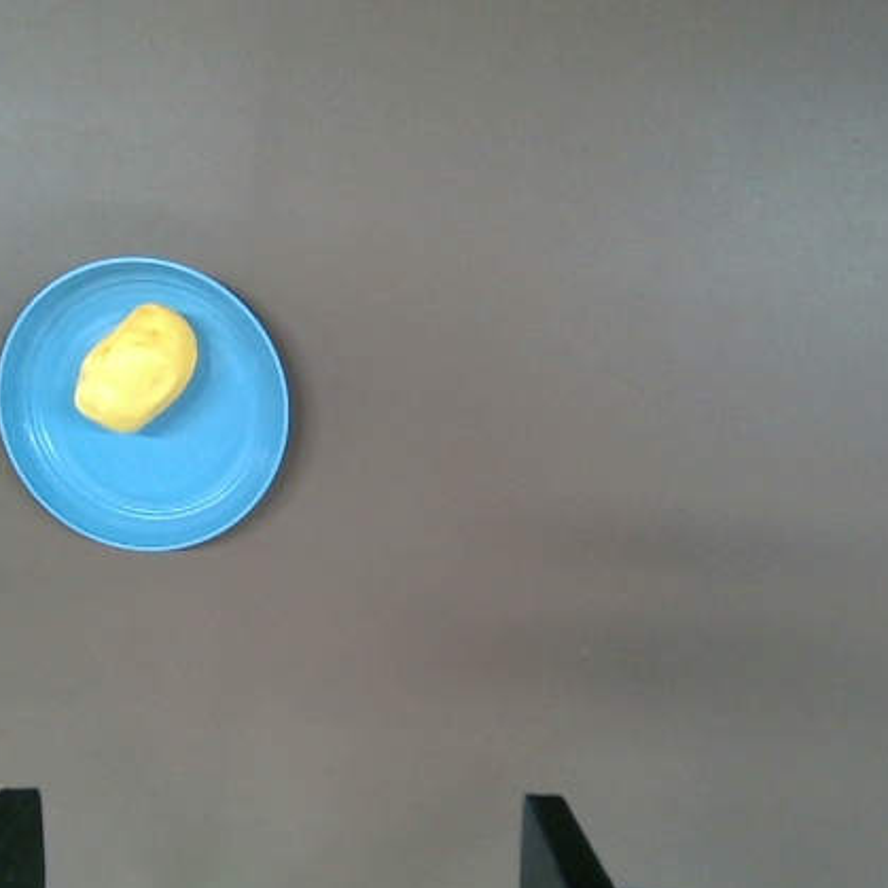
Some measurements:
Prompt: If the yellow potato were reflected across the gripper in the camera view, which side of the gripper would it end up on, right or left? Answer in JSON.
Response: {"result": "right"}

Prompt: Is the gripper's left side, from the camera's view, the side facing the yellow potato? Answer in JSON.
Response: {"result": "yes"}

